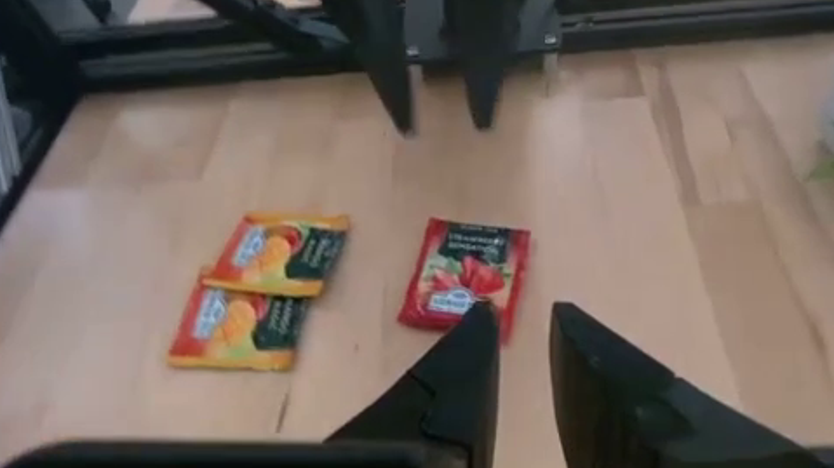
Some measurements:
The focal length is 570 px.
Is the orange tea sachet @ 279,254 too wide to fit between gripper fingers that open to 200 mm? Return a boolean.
False

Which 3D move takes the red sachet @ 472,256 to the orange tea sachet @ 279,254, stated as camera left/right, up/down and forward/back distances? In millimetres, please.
Left: 121 mm, up: 1 mm, forward: 9 mm

